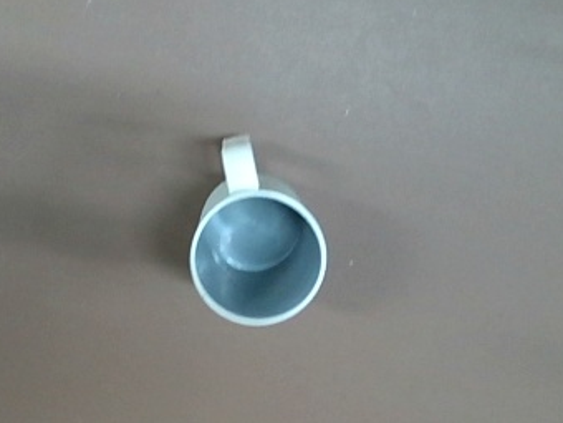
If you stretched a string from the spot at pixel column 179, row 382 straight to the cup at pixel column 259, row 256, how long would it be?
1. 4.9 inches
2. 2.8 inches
1.
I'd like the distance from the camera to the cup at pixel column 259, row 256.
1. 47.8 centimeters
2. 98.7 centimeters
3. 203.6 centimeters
1.
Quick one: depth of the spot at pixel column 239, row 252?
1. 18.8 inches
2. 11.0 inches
1.
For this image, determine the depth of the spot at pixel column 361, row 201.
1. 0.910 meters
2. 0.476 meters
2.
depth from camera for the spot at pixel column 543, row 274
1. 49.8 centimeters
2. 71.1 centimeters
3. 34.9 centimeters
1.
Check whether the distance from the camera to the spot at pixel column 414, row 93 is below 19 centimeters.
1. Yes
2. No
2.
